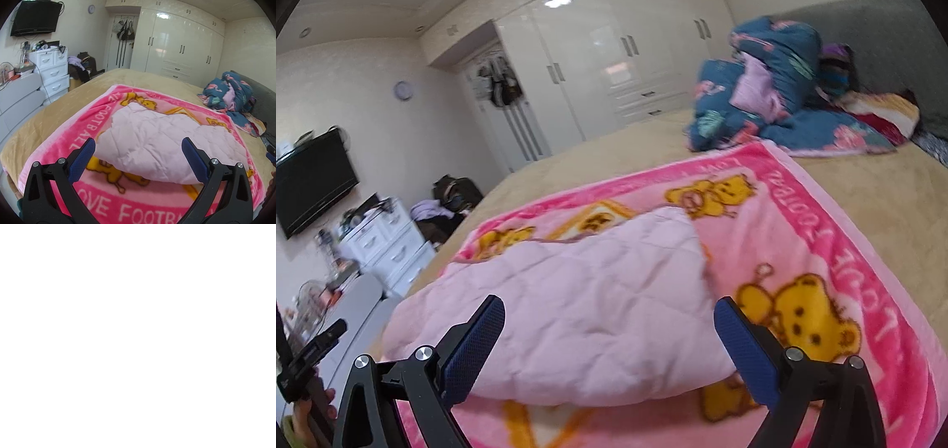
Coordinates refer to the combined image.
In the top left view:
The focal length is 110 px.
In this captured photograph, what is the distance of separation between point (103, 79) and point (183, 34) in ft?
7.743

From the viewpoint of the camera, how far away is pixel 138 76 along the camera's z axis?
1.365m

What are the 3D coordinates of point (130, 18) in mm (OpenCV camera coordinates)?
(-216, -2770, 2342)

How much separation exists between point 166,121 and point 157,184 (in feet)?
0.670

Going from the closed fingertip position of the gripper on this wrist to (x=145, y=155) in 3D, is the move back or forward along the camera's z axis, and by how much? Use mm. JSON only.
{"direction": "forward", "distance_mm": 94}

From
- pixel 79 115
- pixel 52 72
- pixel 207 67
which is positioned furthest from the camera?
pixel 207 67

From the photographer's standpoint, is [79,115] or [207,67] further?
[207,67]

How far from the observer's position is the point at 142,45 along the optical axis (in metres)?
2.269

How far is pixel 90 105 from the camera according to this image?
516 mm

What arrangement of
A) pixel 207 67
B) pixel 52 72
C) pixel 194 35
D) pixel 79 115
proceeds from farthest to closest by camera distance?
pixel 207 67, pixel 194 35, pixel 52 72, pixel 79 115

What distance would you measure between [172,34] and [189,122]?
259.4 cm

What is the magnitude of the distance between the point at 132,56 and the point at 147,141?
102.75 inches

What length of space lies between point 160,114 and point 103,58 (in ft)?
11.049

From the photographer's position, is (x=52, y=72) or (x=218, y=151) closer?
(x=218, y=151)

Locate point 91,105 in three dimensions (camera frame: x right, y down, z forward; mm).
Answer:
(-238, -21, 511)

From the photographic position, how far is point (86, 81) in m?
1.596

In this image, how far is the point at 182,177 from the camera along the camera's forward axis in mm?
213

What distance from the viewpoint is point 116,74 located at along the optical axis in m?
1.250

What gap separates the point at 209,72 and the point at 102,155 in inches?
123.98

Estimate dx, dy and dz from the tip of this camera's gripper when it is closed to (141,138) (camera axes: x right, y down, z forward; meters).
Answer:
(0.010, 0.038, 0.135)

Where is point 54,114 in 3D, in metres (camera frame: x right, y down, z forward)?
(-0.421, 0.024, 0.413)

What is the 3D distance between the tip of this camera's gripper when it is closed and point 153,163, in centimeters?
12.5

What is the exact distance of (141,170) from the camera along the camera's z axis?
0.208 meters

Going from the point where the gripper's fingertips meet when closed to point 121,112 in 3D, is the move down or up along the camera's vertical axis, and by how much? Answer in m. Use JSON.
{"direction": "up", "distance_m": 0.026}

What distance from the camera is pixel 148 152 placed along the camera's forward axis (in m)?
0.233

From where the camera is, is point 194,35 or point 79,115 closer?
point 79,115

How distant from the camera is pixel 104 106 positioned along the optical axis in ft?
1.736
